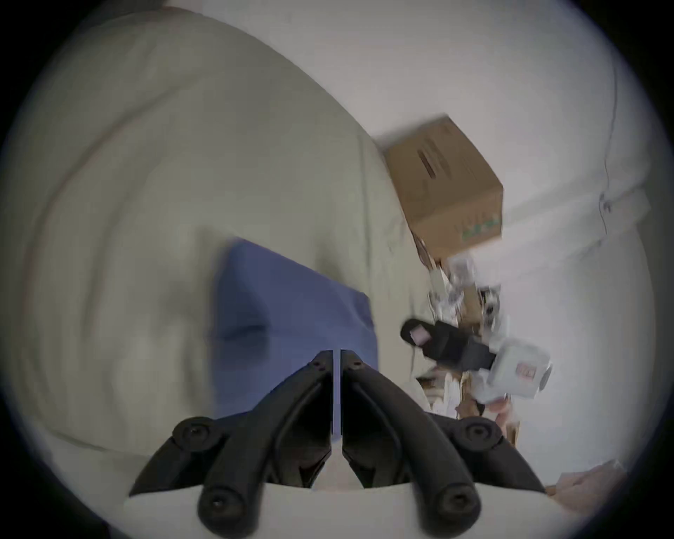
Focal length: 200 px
(1) Find how much deeper the surface at column 470, row 288 is than the surface at column 401, row 345 in this image. Measure in mm. A rough figure will do. Write numbers in words.
Solution: One thousand one hundred fifty-six millimetres
(2) Is the surface at column 429, row 192 at a shallower depth than the surface at column 470, row 258?
Solution: Yes
(3) am i right that the surface at column 397, row 175 is further from camera than the surface at column 249, row 160
Solution: Yes
